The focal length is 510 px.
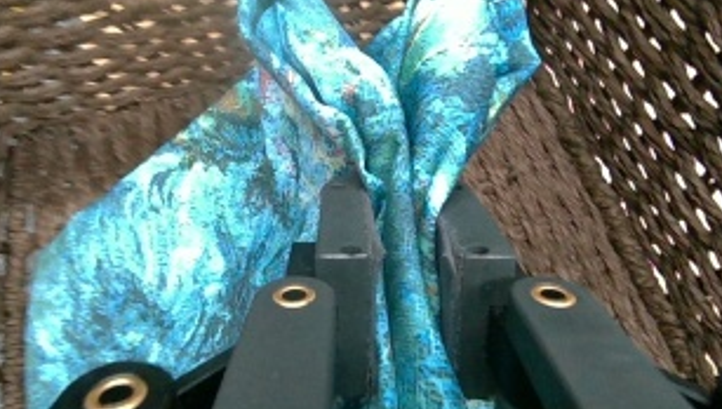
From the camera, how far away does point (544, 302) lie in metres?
0.072

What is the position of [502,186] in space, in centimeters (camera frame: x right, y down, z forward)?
(6.1, -0.8, 22.3)

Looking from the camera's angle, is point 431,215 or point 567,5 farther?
point 567,5

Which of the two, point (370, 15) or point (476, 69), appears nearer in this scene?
point (476, 69)

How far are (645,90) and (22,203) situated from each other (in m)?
0.257

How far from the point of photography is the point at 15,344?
0.198m

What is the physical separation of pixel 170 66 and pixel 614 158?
0.191m

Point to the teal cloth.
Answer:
[194, 247]

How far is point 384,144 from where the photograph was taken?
0.100m

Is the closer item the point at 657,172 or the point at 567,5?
the point at 657,172

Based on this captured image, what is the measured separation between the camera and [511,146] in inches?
9.07

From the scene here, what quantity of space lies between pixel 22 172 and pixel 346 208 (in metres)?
0.207

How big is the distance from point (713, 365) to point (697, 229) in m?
0.049

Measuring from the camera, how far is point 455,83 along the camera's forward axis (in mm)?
103

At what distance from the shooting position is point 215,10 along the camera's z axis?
0.657 ft

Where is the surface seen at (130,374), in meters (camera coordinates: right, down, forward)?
(-0.027, 0.020, 0.060)

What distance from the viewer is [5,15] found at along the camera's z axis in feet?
0.575

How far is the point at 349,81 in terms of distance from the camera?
0.348 ft
